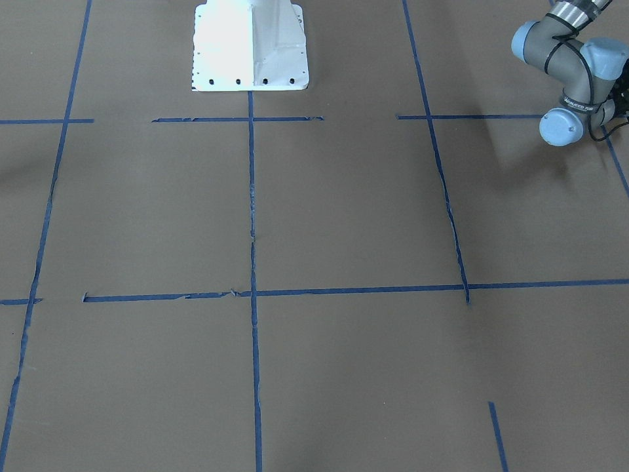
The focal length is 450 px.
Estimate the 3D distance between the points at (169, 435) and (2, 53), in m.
0.94
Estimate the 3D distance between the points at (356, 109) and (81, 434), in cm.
83.2
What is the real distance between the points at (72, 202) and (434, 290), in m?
0.72
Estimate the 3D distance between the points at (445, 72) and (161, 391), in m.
0.93
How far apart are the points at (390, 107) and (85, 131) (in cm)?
67.1
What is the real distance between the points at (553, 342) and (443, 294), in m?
0.21
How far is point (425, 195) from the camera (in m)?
0.94
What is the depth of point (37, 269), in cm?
83.9
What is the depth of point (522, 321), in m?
0.84
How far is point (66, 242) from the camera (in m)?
0.86
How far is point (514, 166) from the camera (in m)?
0.97
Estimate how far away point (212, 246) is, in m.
0.87
